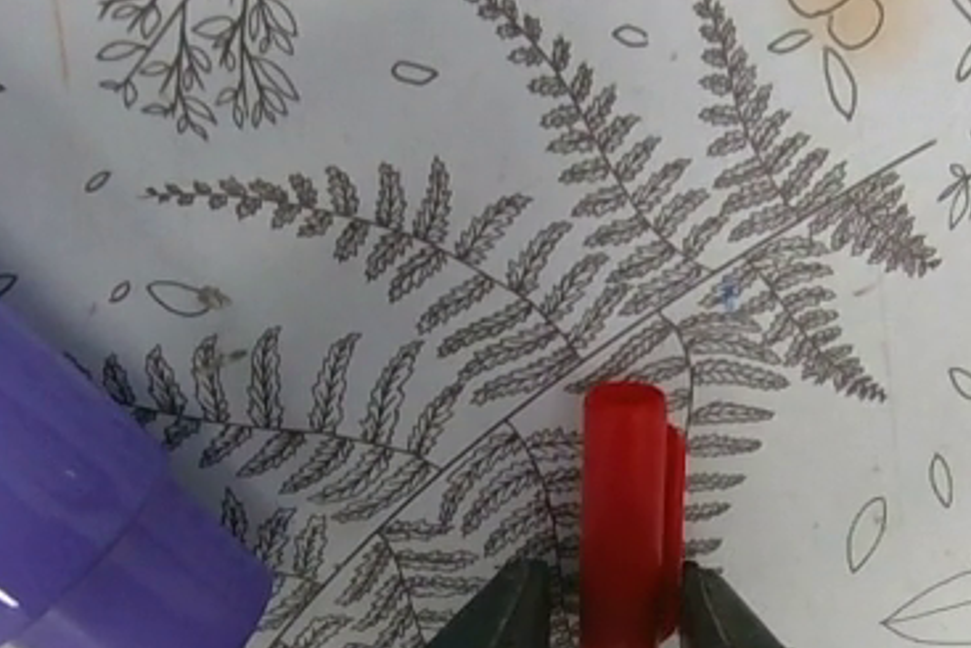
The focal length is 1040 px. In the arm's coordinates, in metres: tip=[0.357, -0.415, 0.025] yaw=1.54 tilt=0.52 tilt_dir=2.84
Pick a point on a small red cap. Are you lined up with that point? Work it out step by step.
Small red cap: at (633, 450)
Going straight down, the gripper lands at: (612, 584)
Error right in the image ~ 0.001 m
Error up in the image ~ 0.024 m
Image right, in the arm's axes = (cos(yaw), sin(yaw)) = (cos(1.54), sin(1.54)) = (0.031, 1.000)
Image up, in the arm's axes = (-sin(yaw), cos(yaw)) = (-1.000, 0.031)
Move = error right * image right + error up * image up = 0.001 * (0.031, 1.000) + 0.024 * (-1.000, 0.031) = (-0.024, 0.002) m
Goal = tip + move = (0.357, -0.415) + (-0.024, 0.002) = (0.333, -0.413) m
Distance to move = sqrt((-0.024)**2 + 0.002**2) = 0.024 m
Lined up (within 0.02 m)? 0.024 >= 0.02, so no
